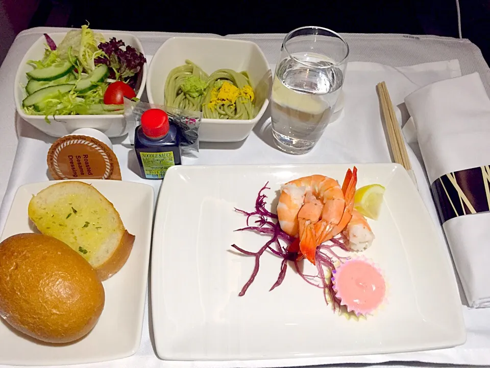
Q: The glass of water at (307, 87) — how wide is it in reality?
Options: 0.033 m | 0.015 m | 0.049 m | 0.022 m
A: 0.049 m
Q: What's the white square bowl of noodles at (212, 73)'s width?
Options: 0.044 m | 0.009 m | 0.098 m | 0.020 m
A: 0.098 m
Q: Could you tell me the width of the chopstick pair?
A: 0.010 m
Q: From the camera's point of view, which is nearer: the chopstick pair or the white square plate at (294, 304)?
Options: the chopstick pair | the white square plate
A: the white square plate
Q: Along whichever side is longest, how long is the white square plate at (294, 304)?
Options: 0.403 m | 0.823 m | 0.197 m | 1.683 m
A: 0.197 m
